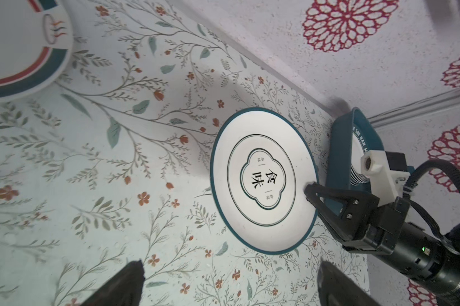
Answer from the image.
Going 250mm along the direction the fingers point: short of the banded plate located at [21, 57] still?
No.
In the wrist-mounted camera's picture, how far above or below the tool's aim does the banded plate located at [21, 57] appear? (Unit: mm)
96mm up.
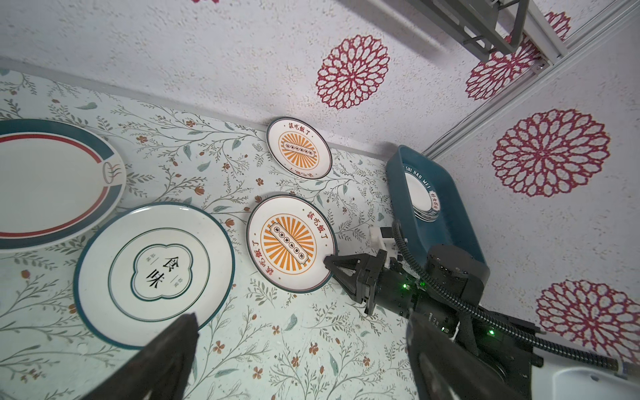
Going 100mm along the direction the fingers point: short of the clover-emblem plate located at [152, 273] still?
Yes.
